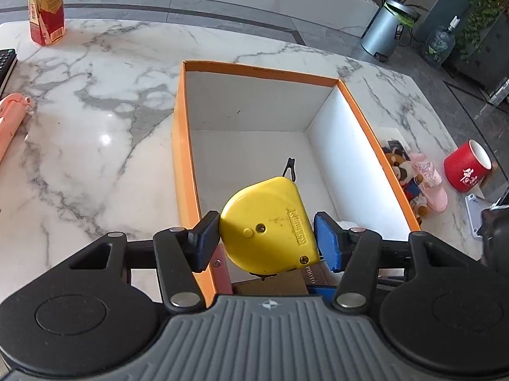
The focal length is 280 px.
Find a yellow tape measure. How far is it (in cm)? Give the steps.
Position in the image: (269, 226)
Opposite edges: (224, 245), (307, 216)
Apparent size = sqrt((307 - 224)^2 + (245 - 216)^2) = 88 px
Actual size: about 4.4 cm
Depth = focal length * actual size / apparent size = 280 * 4.4 / 88 = 14.0 cm
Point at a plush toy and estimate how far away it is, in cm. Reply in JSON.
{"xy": [412, 181], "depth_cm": 40.6}
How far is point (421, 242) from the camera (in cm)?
8.4
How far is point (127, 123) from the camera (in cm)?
35.4
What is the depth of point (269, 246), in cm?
13.1
